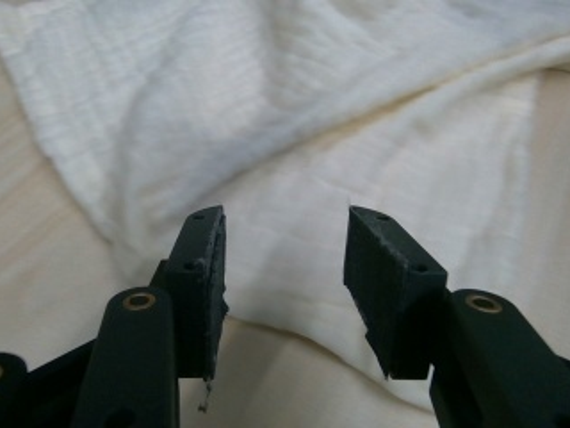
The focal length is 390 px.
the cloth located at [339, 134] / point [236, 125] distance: 0.046 m.
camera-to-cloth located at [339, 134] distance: 0.174 m.
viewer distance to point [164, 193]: 0.149 m.
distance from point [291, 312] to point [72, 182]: 0.098 m.
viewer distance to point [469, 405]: 0.063 m.
